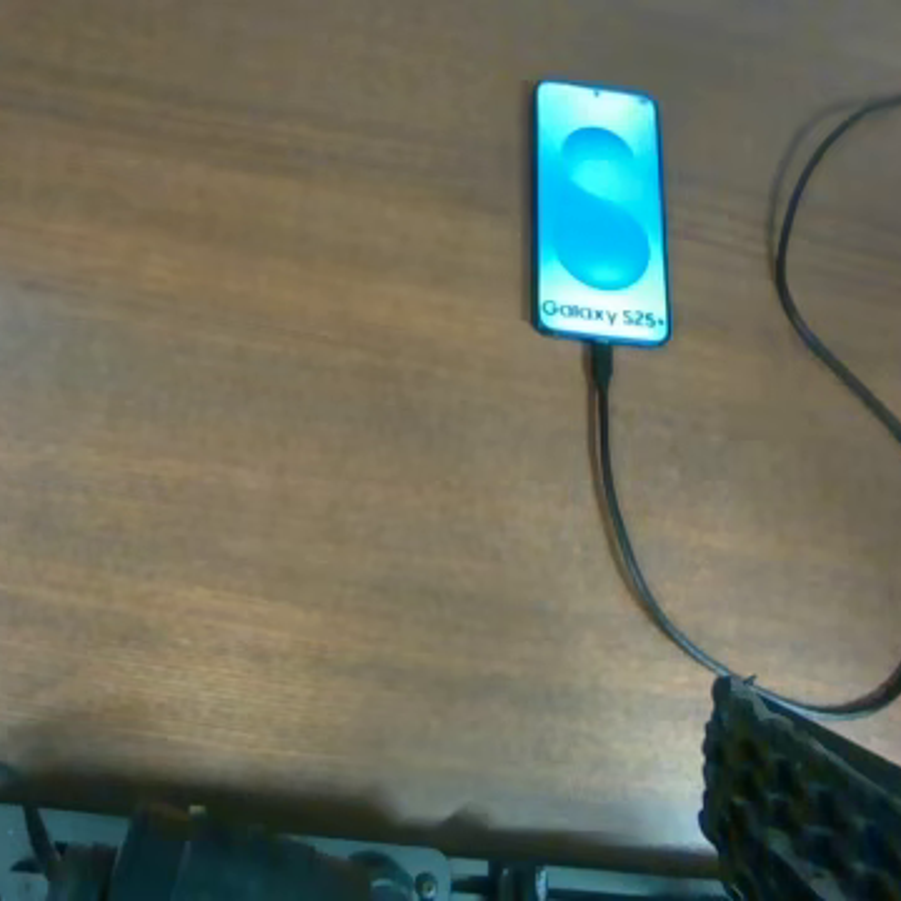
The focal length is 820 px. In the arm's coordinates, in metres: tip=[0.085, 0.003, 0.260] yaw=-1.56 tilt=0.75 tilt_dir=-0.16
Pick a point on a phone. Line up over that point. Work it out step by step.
Phone: at (604, 301)
Spot straight below the gripper: (227, 699)
Gap right in the picture ≈ 0.190 m
Gap up in the picture ≈ 0.204 m
Picture right, in the arm's axes = (cos(yaw), sin(yaw)) = (cos(-1.56), sin(-1.56)) = (0.011, -1.000)
Picture up, in the arm's axes = (-sin(yaw), cos(yaw)) = (1.000, 0.011)
Move = gap right × picture right + gap up × picture up = 0.190 × (0.011, -1.000) + 0.204 × (1.000, 0.011) = (0.206, -0.188) m
Goal = tip + move = (0.085, 0.003) + (0.206, -0.188) = (0.291, -0.185) m
Distance to move = √(0.206² + (-0.188)²) = 0.279 m
Lined up before the move (within 0.02 m)? 0.279 ≥ 0.02, so no
